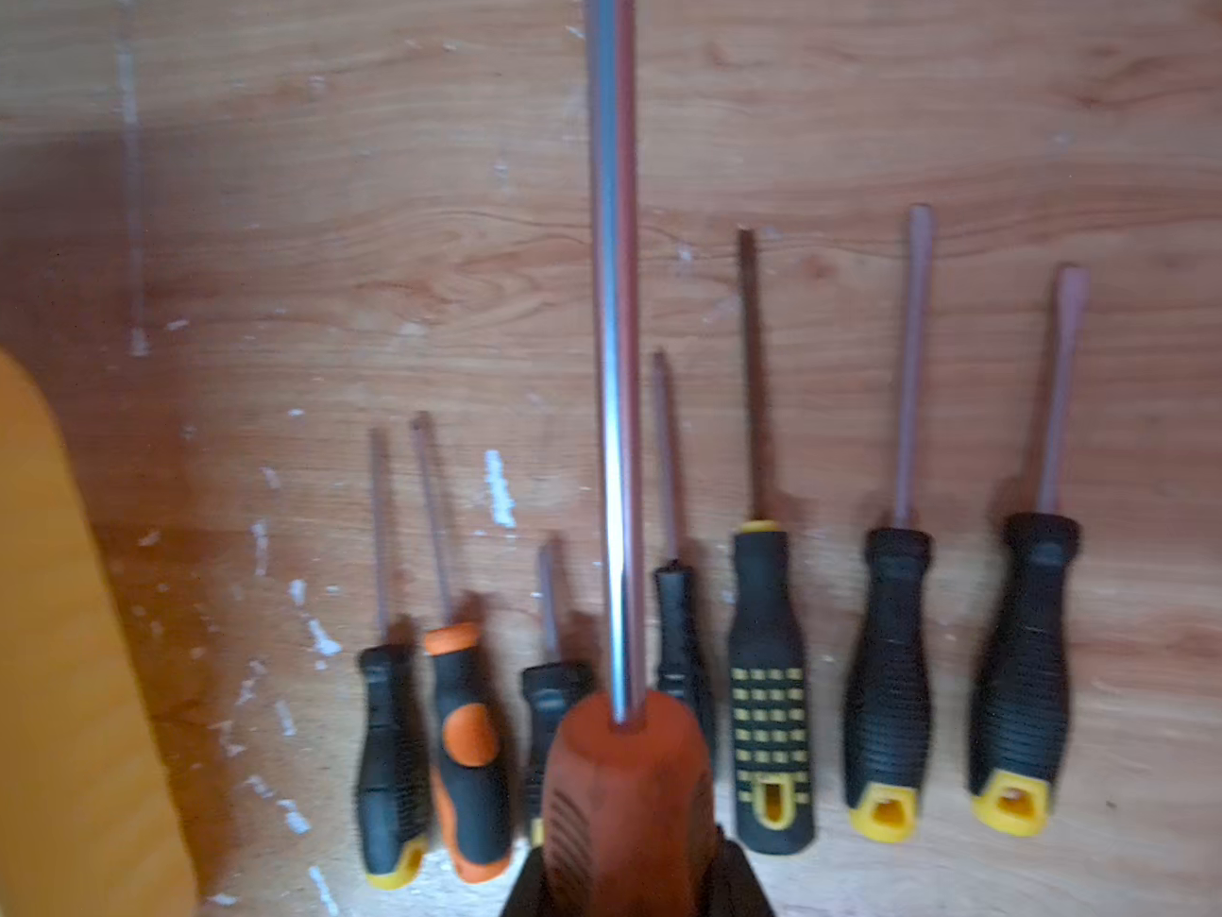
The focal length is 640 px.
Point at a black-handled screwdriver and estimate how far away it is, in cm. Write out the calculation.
Position in the image: (769, 710)
Endpoints: (746, 229), (776, 854)
Apparent size = sqrt((776 - 746)**2 + (854 - 229)**2) = 626 px
Physical size ~ 18.9 cm
Distance from the camera = focal length * physical size / apparent size = 640 * 18.9 / 626 = 19.3 cm
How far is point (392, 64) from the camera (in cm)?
25.2
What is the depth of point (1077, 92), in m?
0.204
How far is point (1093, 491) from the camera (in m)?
0.199
